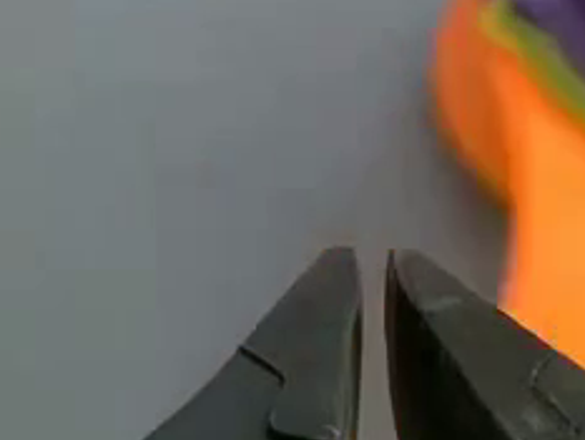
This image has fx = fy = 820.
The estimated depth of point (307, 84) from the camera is 21 cm.
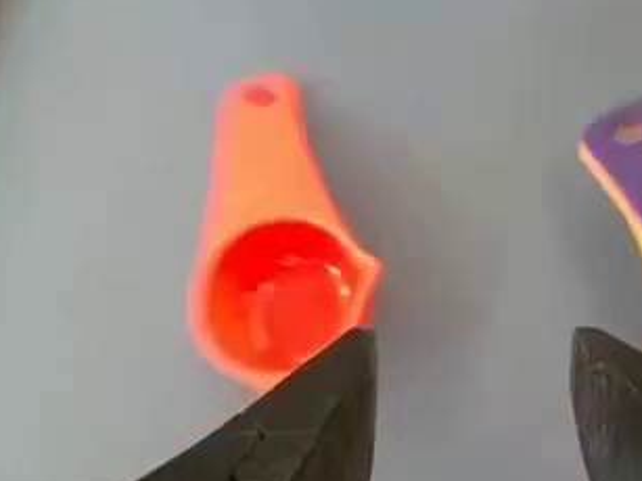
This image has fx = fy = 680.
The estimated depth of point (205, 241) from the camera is 26 cm.
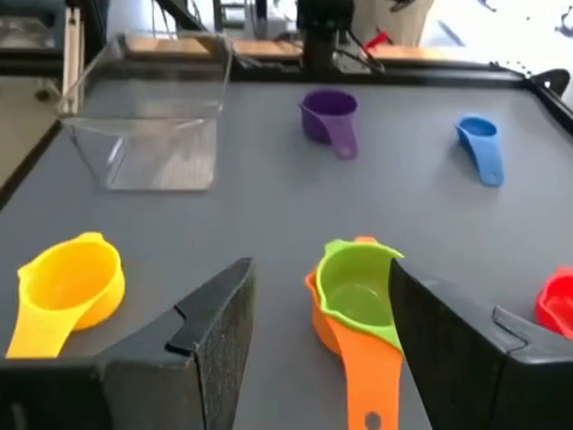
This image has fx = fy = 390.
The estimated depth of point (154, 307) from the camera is 32 cm.
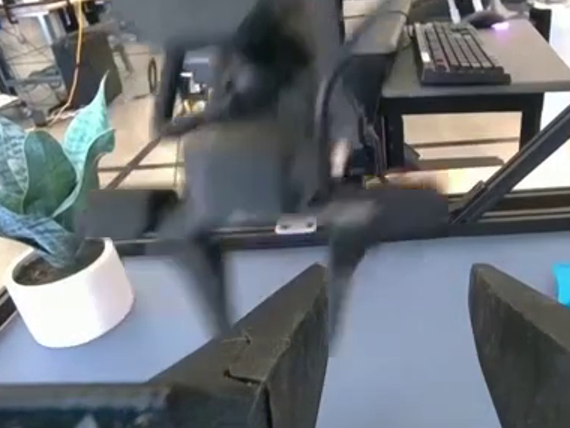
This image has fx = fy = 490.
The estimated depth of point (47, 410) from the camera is 4 cm.
